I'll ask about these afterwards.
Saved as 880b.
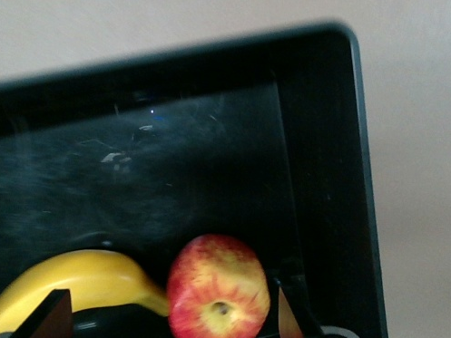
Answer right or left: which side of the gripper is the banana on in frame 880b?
Left.

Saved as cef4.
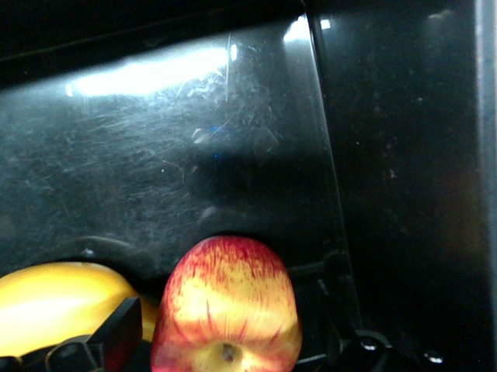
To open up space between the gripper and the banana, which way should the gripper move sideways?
Right.

